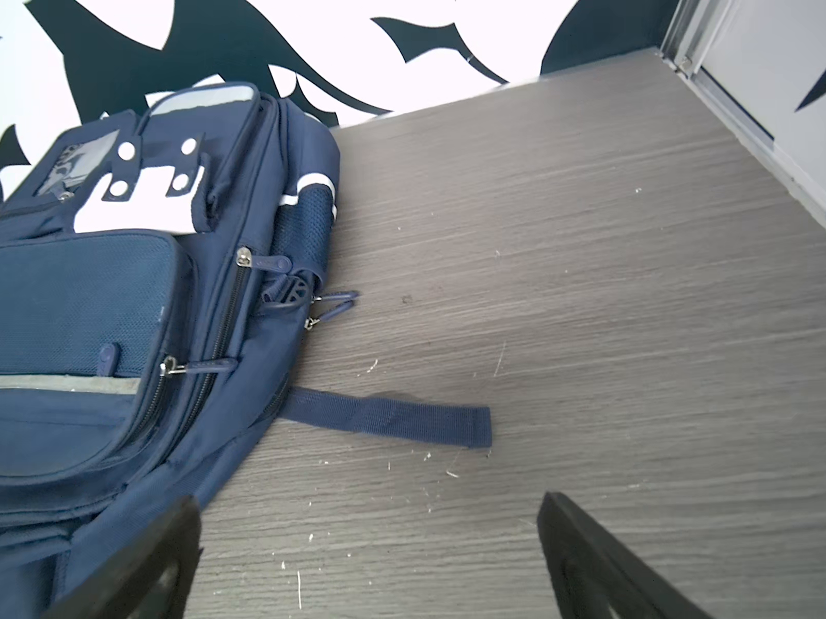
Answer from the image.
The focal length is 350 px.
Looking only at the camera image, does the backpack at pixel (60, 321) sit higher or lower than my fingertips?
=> higher
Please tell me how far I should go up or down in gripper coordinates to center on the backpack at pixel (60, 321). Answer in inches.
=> down: 1.0 inches
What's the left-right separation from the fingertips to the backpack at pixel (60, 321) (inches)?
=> left: 8.9 inches
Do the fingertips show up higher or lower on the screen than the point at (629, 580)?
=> higher
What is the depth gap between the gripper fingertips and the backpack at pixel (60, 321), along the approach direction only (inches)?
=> approximately 5.9 inches
